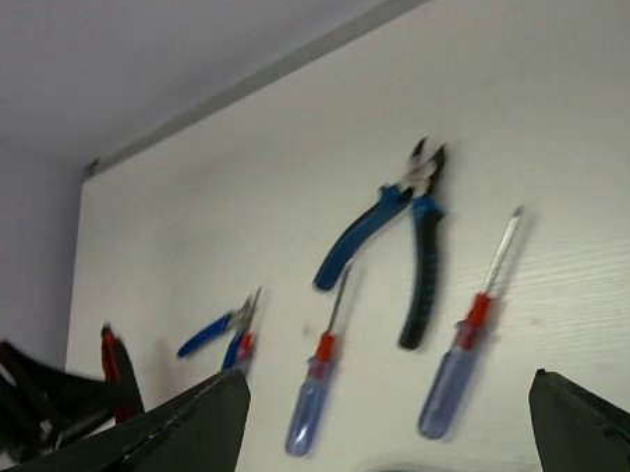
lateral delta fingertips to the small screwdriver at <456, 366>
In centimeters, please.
4.5 to the right

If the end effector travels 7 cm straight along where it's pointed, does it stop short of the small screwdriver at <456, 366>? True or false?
True

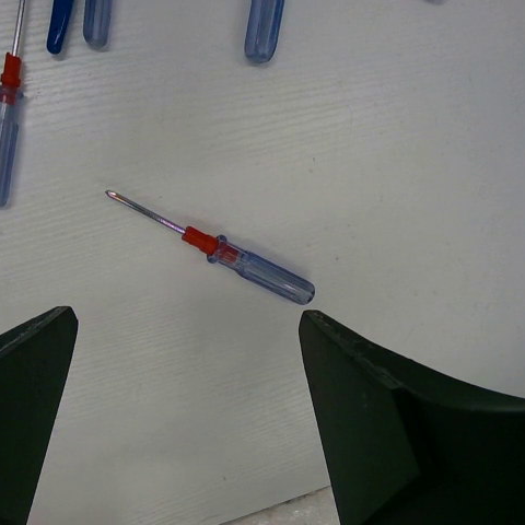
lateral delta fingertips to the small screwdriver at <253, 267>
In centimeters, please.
3.8 to the right

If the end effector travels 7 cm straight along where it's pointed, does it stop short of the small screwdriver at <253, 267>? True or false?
True

